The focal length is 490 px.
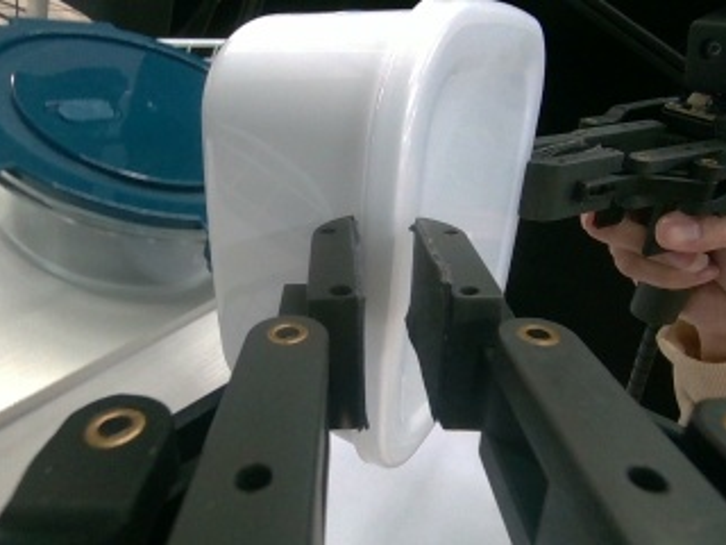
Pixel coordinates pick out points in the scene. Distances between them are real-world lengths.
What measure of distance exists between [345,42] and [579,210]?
0.377 ft

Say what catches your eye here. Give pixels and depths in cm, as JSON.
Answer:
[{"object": "white container", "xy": [370, 214], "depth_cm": 12.1}, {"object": "blue clip lid", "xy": [76, 146], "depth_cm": 19.3}]

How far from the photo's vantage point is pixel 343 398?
3.35 inches

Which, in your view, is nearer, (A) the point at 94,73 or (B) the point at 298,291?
(B) the point at 298,291

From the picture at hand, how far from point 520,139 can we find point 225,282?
122 mm

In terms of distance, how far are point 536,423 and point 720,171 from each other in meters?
0.171

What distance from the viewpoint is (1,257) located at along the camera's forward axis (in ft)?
0.710

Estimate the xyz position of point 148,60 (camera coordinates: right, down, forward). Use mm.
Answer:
(-116, -114, 262)

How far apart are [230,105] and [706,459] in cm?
13.5

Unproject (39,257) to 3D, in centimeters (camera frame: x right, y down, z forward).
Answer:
(-14.7, -0.7, 22.0)

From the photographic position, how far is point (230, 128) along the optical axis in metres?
0.145

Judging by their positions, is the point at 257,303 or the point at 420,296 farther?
the point at 257,303

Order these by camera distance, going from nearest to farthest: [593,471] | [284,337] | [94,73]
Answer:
[593,471] < [284,337] < [94,73]

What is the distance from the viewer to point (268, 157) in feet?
0.460

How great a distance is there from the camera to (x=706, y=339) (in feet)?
0.940

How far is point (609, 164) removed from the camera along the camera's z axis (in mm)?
188

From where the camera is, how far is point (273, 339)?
0.074 meters

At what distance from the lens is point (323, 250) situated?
0.323 feet
